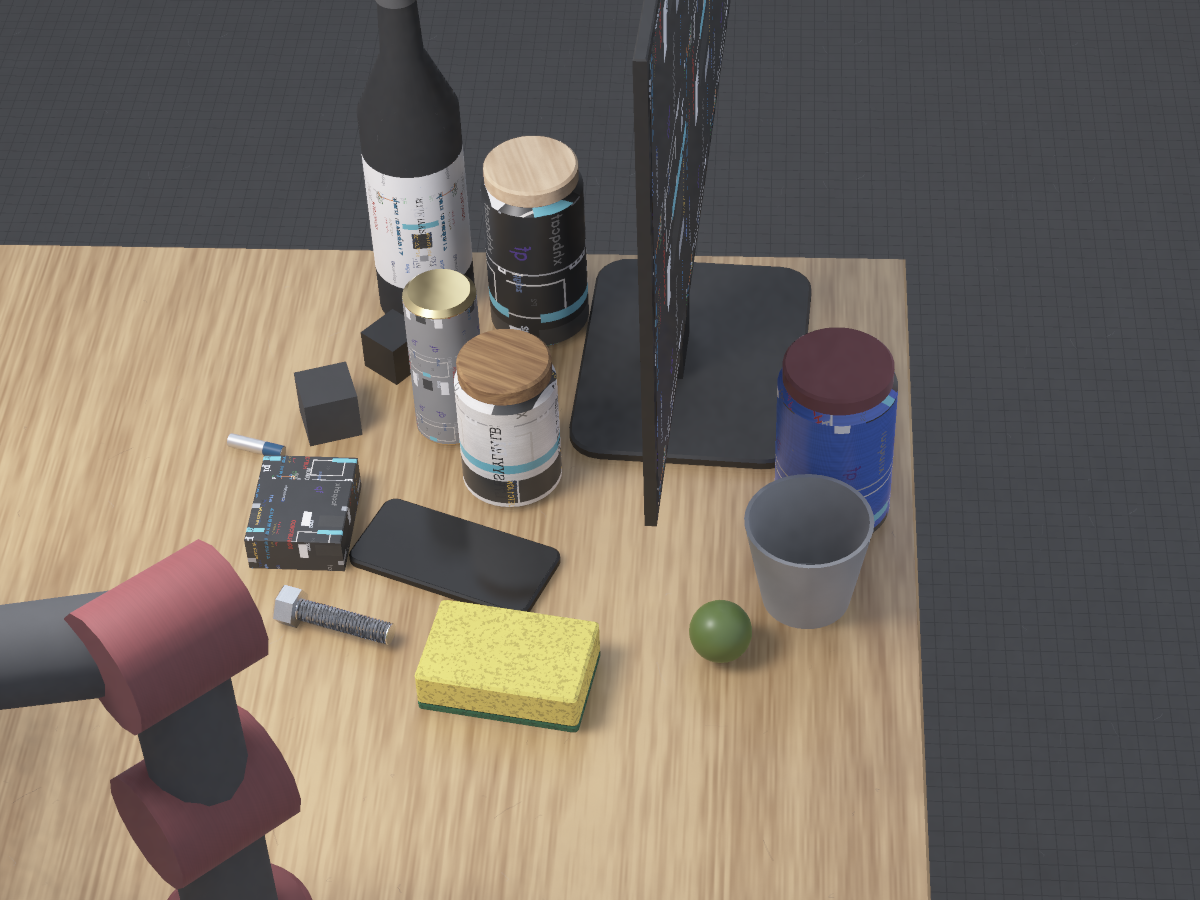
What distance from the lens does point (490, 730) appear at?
1.67m

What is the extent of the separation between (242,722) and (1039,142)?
2005 millimetres

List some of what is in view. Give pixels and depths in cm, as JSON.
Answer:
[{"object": "block", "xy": [387, 347], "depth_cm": 188.6}, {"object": "cup", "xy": [808, 536], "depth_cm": 174.6}]

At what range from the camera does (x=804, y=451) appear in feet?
5.62

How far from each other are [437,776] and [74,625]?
0.39 metres

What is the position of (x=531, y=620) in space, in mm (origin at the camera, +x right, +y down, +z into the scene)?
(-46, 115, 1689)

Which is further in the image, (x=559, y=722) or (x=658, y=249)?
(x=559, y=722)

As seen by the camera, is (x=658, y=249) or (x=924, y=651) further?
(x=924, y=651)

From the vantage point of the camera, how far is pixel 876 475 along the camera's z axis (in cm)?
173.3

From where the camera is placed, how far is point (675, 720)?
5.470ft

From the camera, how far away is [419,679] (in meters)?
1.66

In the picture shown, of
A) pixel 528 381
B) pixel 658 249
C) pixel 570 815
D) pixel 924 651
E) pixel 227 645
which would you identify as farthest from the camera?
pixel 924 651

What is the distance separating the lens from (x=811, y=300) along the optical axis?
6.435 ft

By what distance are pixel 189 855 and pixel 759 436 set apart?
0.61m

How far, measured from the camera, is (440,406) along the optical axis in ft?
5.99

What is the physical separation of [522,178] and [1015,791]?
95.2 centimetres

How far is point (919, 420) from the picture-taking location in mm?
2842

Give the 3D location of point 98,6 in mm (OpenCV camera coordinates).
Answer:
(-697, -616, 3473)
